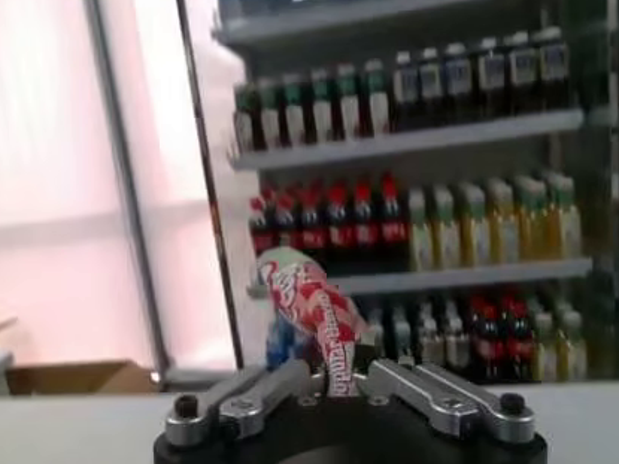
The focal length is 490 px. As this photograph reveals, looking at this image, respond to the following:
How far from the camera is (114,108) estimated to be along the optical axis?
1946mm

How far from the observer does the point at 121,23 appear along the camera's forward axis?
189.4 cm

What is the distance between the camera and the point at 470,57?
1215mm

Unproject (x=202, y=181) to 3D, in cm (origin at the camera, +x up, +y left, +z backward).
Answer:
(19.9, 42.6, -194.3)

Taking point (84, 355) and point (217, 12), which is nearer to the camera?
point (217, 12)

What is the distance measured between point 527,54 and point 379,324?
0.777m

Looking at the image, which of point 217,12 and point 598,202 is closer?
point 598,202

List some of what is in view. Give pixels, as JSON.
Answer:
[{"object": "printed fabric", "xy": [313, 309]}]

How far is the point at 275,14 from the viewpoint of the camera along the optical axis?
1270 mm

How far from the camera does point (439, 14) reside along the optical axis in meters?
1.307

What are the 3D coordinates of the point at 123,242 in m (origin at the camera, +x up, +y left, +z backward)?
(-0.045, 0.795, -2.082)

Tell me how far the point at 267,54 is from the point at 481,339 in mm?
1056

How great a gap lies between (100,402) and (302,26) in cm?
99.2

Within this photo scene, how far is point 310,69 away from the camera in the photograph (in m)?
1.584

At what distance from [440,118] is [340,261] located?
0.452m

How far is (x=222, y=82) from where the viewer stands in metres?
1.461

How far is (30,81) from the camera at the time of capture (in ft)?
6.595
